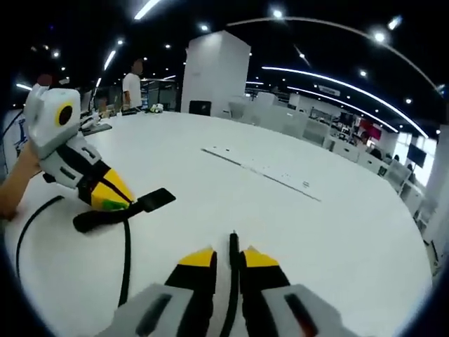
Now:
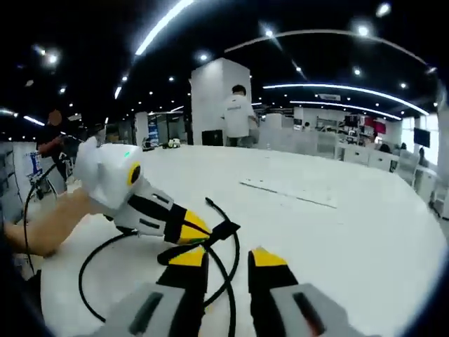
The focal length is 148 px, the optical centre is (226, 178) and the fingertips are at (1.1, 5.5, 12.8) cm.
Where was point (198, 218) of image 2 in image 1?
[121, 181]
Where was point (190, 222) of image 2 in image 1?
[109, 182]
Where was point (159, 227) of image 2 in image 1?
[74, 179]
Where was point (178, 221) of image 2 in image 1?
[96, 177]
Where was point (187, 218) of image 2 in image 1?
[107, 177]
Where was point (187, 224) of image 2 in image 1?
[105, 183]
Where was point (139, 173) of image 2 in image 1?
[71, 117]
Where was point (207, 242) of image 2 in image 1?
[126, 212]
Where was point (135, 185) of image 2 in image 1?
[66, 132]
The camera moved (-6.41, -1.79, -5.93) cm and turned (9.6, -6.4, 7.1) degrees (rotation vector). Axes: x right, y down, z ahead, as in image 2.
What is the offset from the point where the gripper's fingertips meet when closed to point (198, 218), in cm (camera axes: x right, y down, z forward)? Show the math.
Match in image 1: (121, 181)
Lens distortion: too large to triangulate
Depth by eye ≈ 20.5 cm
Right of the camera ≈ -4.0 cm
Down from the camera ≈ 5.8 cm
From the fingertips = (right, down, depth) − fingertips = (-4.0, 5.8, 20.5) − (1.1, 5.5, 12.8) = (-5.1, 0.3, 7.7) cm
Would closing now pinch that exact spot? no
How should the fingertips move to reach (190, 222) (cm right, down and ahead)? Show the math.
Match in image 1: (109, 182)
Lens distortion: too large to triangulate
Depth by eye ≈ 19.1 cm
Right of the camera ≈ -4.9 cm
Down from the camera ≈ 6.0 cm
From the fingertips = (right, down, depth) − fingertips = (-4.9, 6.0, 19.1) − (1.1, 5.5, 12.8) = (-6.0, 0.5, 6.3) cm
Would closing now pinch that exact spot? no
